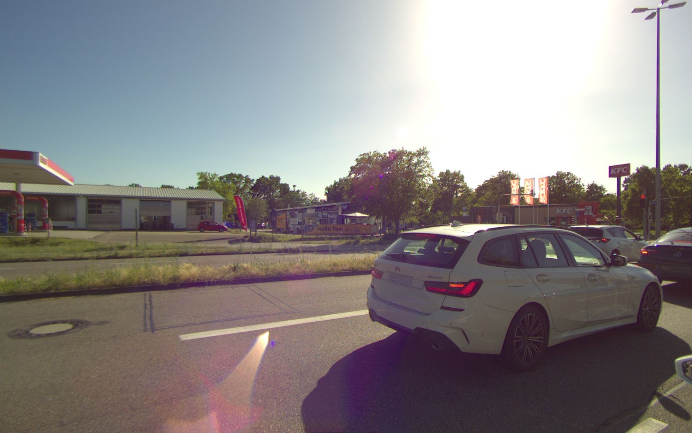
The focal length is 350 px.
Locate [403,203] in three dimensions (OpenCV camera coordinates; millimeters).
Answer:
(4846, -1304, 31210)

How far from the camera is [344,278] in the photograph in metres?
8.97

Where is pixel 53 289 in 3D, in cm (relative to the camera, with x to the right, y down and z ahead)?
(-550, 126, 662)

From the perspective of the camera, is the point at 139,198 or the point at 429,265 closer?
the point at 429,265

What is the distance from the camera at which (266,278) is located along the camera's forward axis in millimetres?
8682

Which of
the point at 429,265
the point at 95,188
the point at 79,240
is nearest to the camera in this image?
the point at 429,265

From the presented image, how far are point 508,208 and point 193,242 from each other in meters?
68.6

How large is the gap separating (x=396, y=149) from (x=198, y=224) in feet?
98.0

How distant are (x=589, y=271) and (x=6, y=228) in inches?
1503

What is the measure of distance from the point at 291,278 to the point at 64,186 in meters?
54.5

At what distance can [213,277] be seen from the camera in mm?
8111

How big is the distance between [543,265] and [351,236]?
103 ft

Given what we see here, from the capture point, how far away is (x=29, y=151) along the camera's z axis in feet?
84.9

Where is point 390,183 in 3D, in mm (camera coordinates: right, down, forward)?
(3697, -2949, 30979)

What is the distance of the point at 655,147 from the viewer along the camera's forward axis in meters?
21.7

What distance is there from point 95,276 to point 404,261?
6725 mm

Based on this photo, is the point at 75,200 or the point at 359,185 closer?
the point at 359,185

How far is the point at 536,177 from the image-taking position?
56563mm

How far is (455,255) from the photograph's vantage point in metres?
3.52

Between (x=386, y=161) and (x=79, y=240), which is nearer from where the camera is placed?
(x=79, y=240)

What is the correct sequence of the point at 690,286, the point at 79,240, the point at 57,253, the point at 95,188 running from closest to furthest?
the point at 690,286 < the point at 57,253 < the point at 79,240 < the point at 95,188

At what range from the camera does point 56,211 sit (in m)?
44.9

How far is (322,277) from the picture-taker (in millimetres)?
9123
